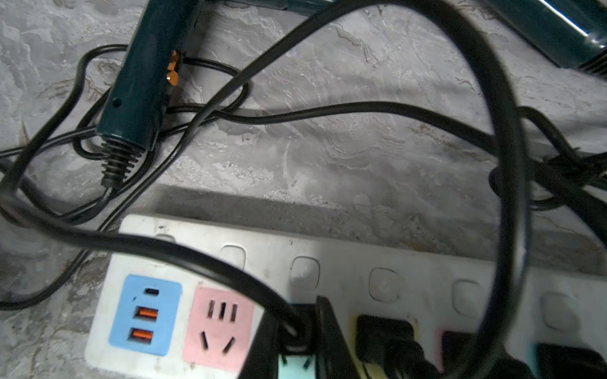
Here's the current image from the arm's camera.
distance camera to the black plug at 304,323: 3.1 inches
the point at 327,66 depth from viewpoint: 7.5 inches
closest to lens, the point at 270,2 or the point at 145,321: the point at 145,321
